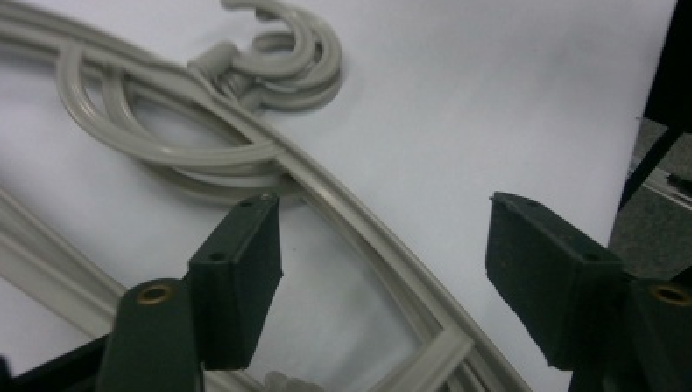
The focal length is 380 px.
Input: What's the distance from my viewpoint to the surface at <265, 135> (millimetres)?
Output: 184 mm
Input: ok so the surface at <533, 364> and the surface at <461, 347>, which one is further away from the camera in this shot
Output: The surface at <533, 364>
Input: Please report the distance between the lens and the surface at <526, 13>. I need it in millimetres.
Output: 302 mm
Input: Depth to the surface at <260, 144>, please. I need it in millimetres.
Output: 178 mm
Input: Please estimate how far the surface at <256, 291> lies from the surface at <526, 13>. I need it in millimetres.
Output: 323 mm
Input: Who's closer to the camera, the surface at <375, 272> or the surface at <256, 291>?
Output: The surface at <256, 291>
